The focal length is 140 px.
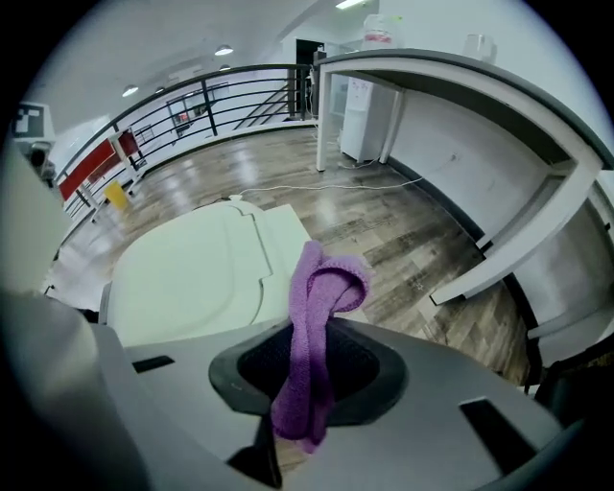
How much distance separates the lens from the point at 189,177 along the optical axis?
3.522 feet

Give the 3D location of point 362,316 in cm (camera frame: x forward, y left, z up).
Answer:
(47.0, -18.5, -24.9)

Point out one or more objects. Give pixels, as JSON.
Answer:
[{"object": "white desk", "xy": [462, 101]}]

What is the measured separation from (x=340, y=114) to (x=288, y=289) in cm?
324.2

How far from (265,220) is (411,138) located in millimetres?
1431

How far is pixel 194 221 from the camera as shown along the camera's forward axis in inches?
6.40

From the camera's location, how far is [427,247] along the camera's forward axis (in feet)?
2.152

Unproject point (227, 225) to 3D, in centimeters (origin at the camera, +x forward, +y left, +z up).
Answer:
(15.8, 9.7, 2.4)

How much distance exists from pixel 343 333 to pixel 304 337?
0.029 meters

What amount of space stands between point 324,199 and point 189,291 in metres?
0.819

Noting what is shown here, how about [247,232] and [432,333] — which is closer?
[247,232]

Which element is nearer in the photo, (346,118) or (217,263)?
(217,263)

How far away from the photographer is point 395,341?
0.060 metres

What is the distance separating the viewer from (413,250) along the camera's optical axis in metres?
0.643

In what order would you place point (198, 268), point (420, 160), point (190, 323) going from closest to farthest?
point (190, 323), point (198, 268), point (420, 160)

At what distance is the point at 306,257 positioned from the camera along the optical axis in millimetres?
118

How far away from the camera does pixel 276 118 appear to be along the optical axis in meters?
2.270

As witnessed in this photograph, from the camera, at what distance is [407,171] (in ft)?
3.472
